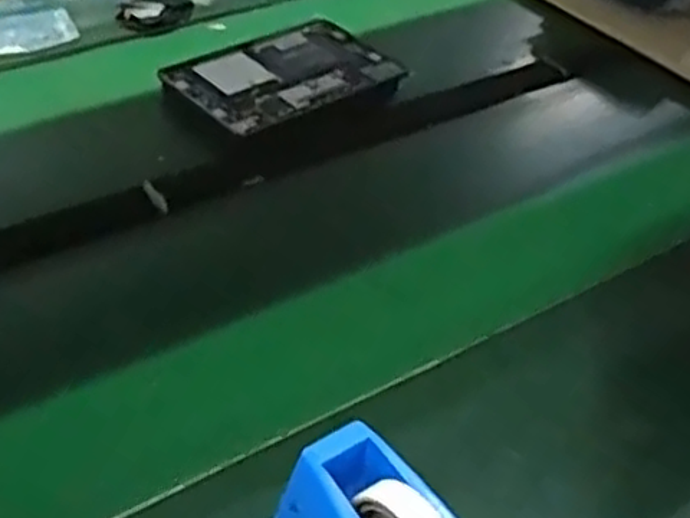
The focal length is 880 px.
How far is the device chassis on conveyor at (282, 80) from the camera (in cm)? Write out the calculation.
Endpoints: (161, 85), (404, 71)
Physical span ~ 28.8 cm
Apparent span = sqrt((404 - 161)**2 + (85 - 71)**2) = 243 px
Distance = focal length * physical span / apparent span = 880 * 28.8 / 243 = 104.3 cm
